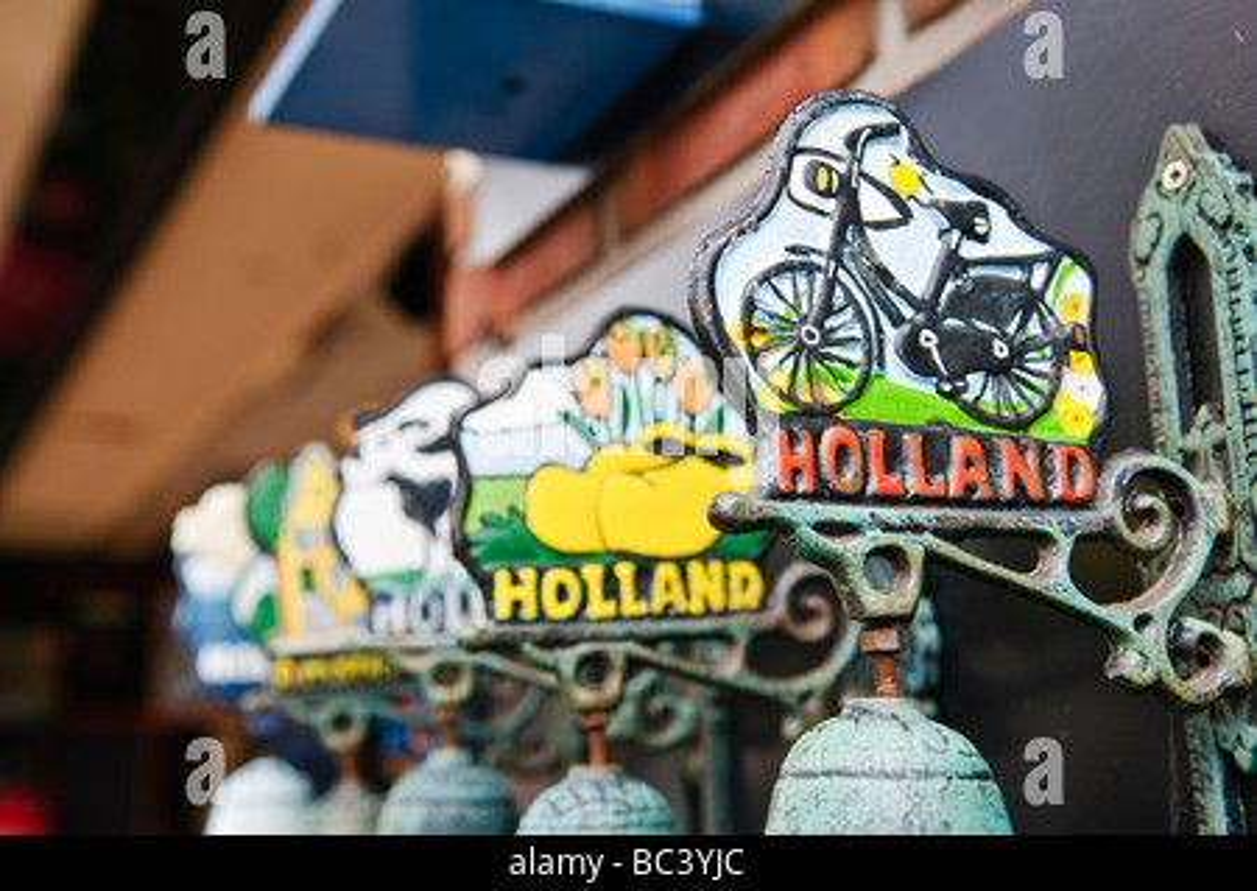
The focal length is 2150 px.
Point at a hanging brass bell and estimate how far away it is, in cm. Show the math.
Location: (886, 777)
Edge pixels: (780, 775), (998, 789)
Apparent size = √((998 − 780)² + (789 − 775)²) = 218 px
Actual size ≈ 6.5 cm
Distance = focal length × actual size ÷ apparent size = 2150 × 6.5 ÷ 218 = 64.1 cm
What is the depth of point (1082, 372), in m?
0.70
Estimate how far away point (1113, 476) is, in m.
0.69
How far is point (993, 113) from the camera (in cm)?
89.3
